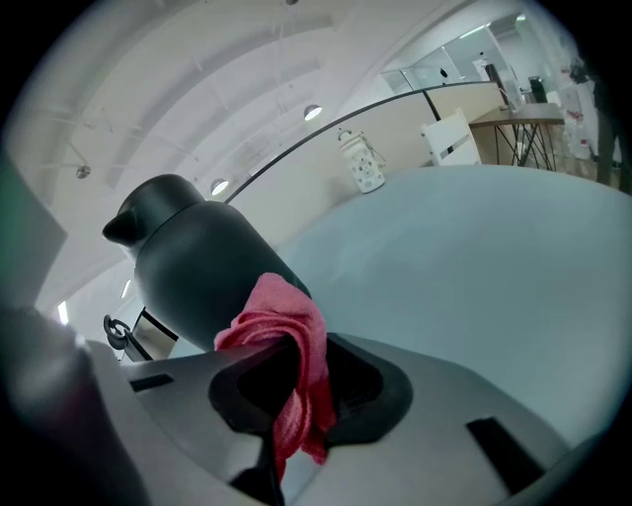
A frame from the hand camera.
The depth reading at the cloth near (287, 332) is 9 centimeters.
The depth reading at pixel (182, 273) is 9 centimeters.
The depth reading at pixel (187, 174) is 299 centimeters.
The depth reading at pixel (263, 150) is 438 centimeters.
